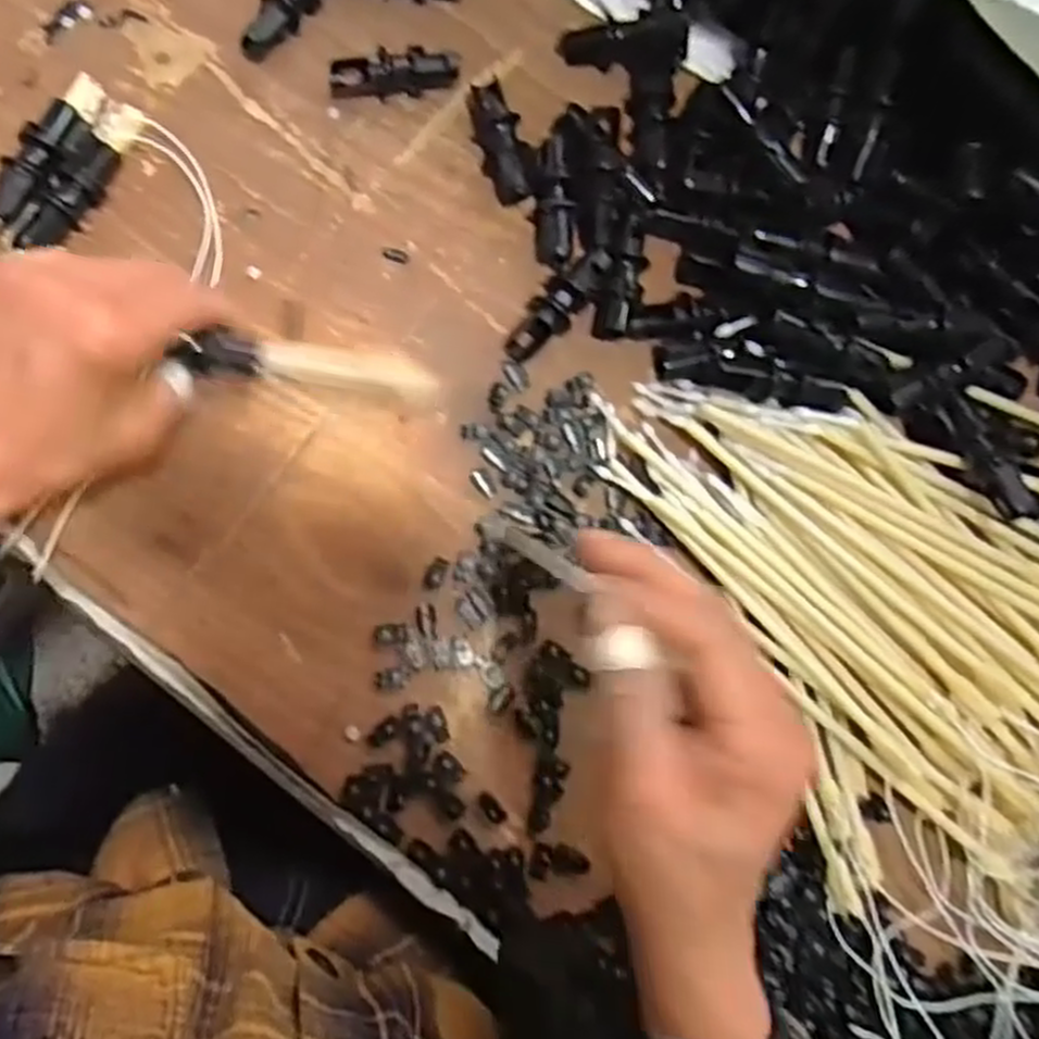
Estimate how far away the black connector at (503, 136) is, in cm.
46.0
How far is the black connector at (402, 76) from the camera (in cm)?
45.6
